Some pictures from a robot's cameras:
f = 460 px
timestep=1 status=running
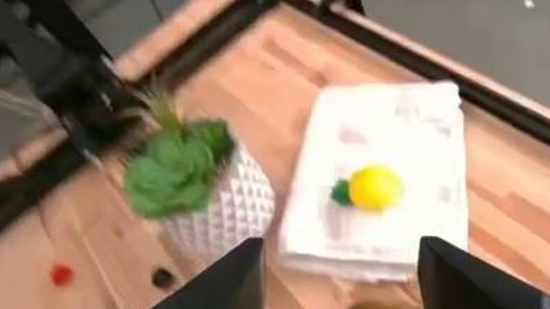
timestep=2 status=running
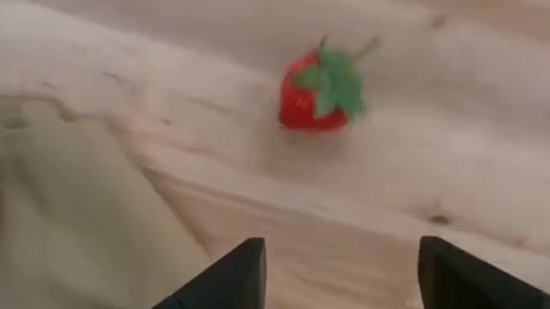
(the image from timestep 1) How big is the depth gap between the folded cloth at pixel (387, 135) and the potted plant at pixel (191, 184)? About 4.0 inches
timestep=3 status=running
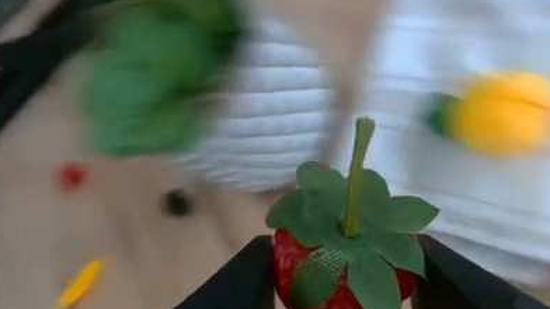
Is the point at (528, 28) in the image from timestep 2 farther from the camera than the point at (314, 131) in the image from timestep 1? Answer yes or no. No
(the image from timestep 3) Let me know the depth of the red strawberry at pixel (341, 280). About 3.3 inches
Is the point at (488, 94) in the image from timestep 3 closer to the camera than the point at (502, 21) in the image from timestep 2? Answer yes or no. No
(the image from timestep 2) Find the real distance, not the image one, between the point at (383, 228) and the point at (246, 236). About 2.6 inches
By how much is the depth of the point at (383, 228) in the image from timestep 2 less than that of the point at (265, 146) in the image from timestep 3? 3.9 inches
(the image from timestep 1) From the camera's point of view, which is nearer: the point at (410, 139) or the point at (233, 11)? The point at (410, 139)
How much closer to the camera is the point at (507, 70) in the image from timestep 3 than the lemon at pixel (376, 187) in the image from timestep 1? 7.0 inches
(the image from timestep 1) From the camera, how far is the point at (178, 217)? About 18.3 inches
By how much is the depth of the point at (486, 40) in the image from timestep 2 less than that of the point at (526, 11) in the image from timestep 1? 60.6 inches
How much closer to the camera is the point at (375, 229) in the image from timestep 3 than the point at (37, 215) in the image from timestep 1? 25.3 inches
